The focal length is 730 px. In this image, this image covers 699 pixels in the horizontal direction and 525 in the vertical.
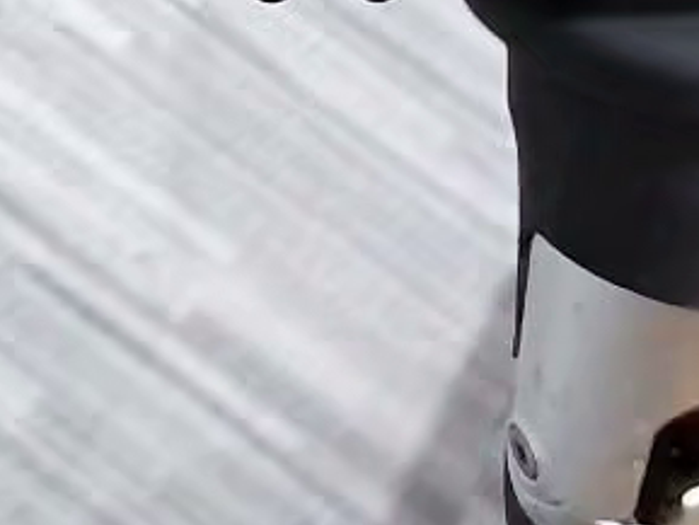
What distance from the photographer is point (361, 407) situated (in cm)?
67.0

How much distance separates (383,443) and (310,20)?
482mm

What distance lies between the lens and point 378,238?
2.445ft

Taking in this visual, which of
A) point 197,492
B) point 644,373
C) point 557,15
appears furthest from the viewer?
point 197,492

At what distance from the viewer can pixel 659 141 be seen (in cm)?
7.3

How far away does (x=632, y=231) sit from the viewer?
85mm

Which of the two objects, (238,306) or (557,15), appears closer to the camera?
(557,15)

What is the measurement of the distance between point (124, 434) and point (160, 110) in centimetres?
31.9

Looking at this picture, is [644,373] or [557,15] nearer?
[557,15]

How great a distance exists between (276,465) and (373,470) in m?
0.085

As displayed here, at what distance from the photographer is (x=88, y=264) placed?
0.653 m

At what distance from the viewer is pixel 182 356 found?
0.644 meters

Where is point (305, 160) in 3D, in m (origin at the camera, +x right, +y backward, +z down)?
(-0.046, -0.758, -0.107)

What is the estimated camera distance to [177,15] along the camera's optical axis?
2.580ft

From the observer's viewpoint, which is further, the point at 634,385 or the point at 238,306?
the point at 238,306

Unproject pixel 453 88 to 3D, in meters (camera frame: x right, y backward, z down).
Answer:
(0.125, -0.856, -0.209)

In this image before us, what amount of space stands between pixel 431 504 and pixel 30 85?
54.2 cm

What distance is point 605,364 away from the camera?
10.2 centimetres

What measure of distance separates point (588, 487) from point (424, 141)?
71.0 cm

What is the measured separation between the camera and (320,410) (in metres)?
0.661

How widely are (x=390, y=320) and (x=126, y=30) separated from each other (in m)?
0.414

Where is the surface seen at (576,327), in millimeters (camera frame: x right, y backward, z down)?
(31, -100, 8)

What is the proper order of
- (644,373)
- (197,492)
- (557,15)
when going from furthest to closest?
(197,492) → (644,373) → (557,15)
